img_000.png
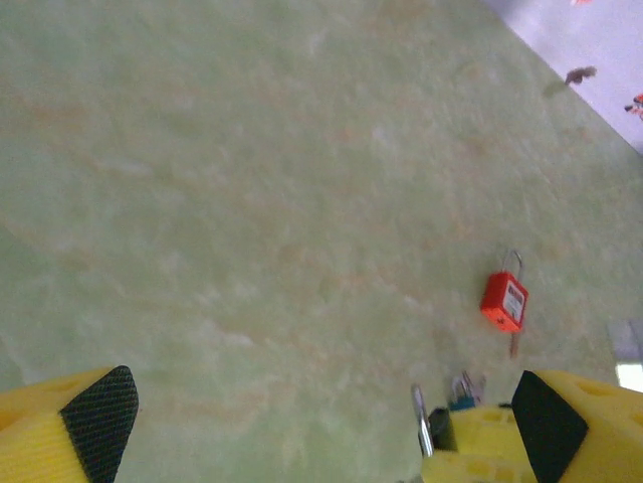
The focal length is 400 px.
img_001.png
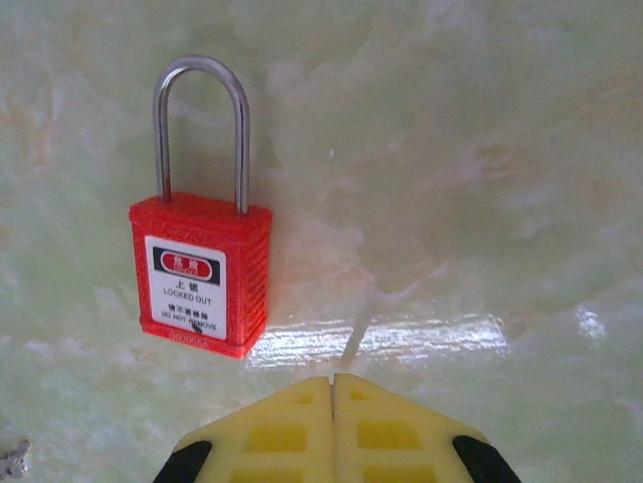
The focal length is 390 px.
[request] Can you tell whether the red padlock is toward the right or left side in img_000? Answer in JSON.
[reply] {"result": "right"}
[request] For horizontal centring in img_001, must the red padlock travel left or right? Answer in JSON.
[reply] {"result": "right"}
